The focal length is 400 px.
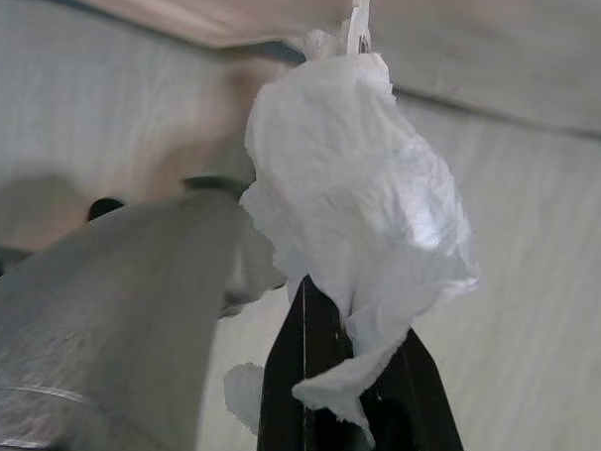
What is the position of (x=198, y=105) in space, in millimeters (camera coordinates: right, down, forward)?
(-151, -178, 599)

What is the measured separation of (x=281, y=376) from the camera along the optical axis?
2.69 inches

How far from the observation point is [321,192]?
9.8 cm

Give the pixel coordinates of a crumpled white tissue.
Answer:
(354, 198)

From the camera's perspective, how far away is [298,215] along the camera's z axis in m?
0.10

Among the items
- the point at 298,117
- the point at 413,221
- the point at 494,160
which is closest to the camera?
the point at 413,221

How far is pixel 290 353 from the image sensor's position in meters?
0.07

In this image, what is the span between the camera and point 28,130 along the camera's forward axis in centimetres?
60.8

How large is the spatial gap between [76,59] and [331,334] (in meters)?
0.67

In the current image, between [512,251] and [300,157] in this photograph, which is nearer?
[300,157]

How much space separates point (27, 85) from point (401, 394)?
718mm

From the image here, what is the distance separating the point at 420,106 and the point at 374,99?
0.51 metres

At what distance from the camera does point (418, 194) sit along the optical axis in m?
0.09

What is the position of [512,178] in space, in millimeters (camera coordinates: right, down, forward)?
(305, -67, 573)

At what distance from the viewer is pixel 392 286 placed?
0.248 feet

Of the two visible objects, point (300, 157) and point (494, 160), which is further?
point (494, 160)

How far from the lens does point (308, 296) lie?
3.33 inches

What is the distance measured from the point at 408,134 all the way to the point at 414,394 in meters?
0.06
